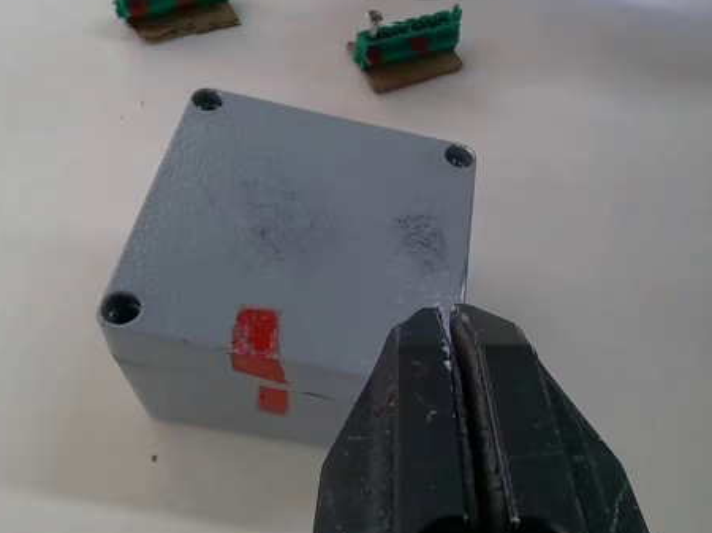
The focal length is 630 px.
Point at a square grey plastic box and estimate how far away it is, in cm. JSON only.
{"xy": [296, 230], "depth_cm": 14.1}
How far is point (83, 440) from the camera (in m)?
0.16
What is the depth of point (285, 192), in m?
0.15
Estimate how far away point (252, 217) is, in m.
0.14
